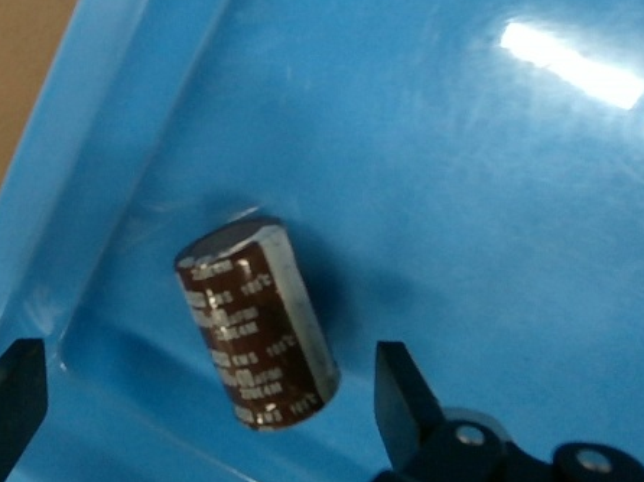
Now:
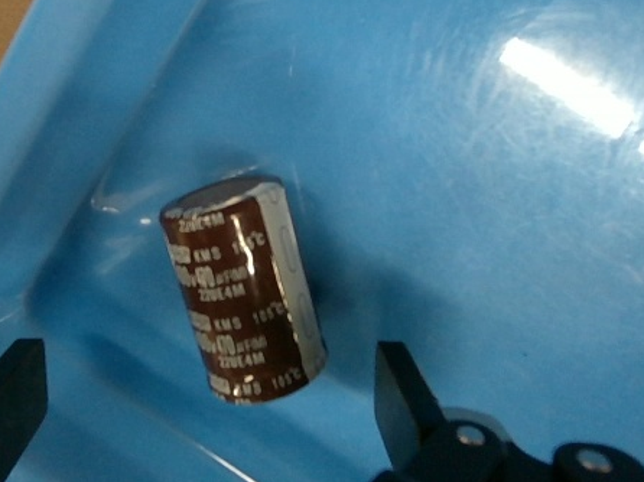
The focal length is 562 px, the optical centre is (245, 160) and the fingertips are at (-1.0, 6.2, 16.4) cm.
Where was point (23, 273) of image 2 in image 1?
[56, 323]
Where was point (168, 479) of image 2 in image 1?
out of view
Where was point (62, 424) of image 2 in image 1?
[99, 457]
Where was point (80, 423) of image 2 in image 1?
[114, 453]
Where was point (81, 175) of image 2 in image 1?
[101, 227]
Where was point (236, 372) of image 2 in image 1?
[257, 402]
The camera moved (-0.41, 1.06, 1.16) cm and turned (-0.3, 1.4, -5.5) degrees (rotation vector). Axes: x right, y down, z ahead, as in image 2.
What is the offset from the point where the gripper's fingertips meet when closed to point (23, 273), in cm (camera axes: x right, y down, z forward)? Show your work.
Same point in image 1: (56, 323)
Lens distortion: small
Without the rotation = (56, 323) rotated by (0.3, -1.4, 5.5) degrees = (26, 302)
Shift in y = 302 - 273 = 29 px
Pixels from centre = 302 - 160 = 142 px
Depth = (focal length * move down - pixels from centre * move ahead) / shift = (562 * 1.06 - 142 * 1.16) / 29 = (595.72 - 164.72) / 29 = 431 / 29 = 14.9 cm
Right of the camera = (x - centre x) * depth / focal length = (23 - 245) * 14.9 / 562 = -5.9 cm
Down from the camera = (y - centre y) * depth / focal length = (273 - 160) * 14.9 / 562 = 3.0 cm
From the fingertips = (right, down, depth) - fingertips = (-5.9, 3.0, 14.9) - (-1.0, 6.2, 16.4) = (-4.9, -3.2, -1.5) cm
Would closing now pinch that exact spot? no
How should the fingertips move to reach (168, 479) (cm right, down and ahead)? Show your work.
Same point in image 1: out of view, so can't triangulate
Estimated depth ~ 15.3 cm
Right of the camera = (x - centre x) * depth / focal length = (168 - 245) * 15.3 / 562 = -2.1 cm
Down from the camera = (y - centre y) * depth / focal length = (479 - 160) * 15.3 / 562 = 8.7 cm
From the fingertips = (right, down, depth) - fingertips = (-2.1, 8.7, 15.3) - (-1.0, 6.2, 16.4) = (-1.1, 2.5, -1.1) cm
Would closing now pinch that exact spot? no
